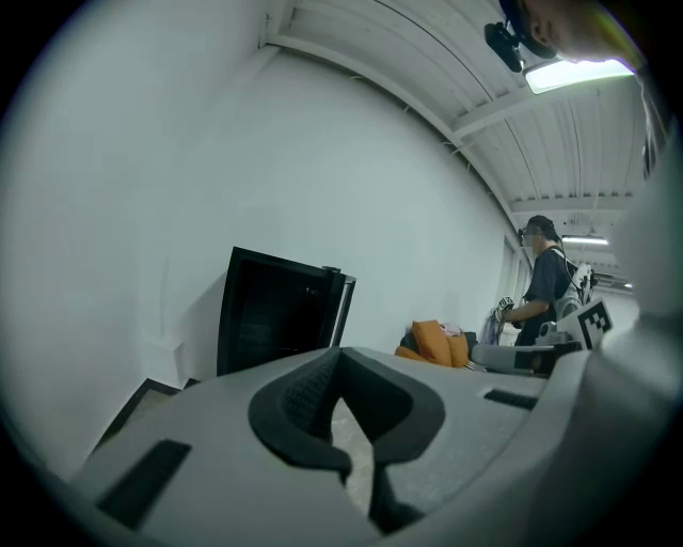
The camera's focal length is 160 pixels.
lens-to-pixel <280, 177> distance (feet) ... 2.6
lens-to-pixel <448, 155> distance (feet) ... 4.5
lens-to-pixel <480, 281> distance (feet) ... 6.0
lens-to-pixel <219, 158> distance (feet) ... 2.1
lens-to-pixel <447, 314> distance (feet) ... 5.1
